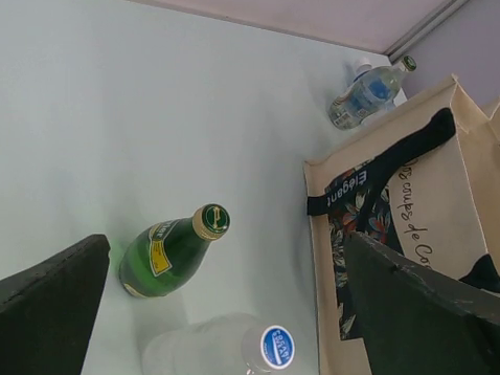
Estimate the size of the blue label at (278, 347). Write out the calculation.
Real size ≈ 2.6 cm
Endpoints: (278, 327), (278, 367)
Size in pixels = 367 − 327 = 40 px
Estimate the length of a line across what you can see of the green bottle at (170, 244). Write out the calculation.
Real size ≈ 5.9 cm
Endpoints: (152, 226), (195, 269)
Size in pixels = √((195 − 152)² + (269 − 226)²) = 61 px
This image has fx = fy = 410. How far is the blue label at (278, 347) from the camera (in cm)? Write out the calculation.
Depth = focal length × real size / size in pixels = 410 × 2.6 / 40 = 26.6 cm
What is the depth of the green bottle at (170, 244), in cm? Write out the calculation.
Depth = focal length × real size / size in pixels = 410 × 5.9 / 61 = 39.7 cm
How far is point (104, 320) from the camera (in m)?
0.428
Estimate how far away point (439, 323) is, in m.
0.082
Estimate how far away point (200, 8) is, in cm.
73.0
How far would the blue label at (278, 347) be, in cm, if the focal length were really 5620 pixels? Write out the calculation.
Depth = focal length × real size / size in pixels = 5620 × 2.6 / 40 = 365.3 cm
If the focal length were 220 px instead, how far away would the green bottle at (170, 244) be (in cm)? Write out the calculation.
Depth = focal length × real size / size in pixels = 220 × 5.9 / 61 = 21.3 cm
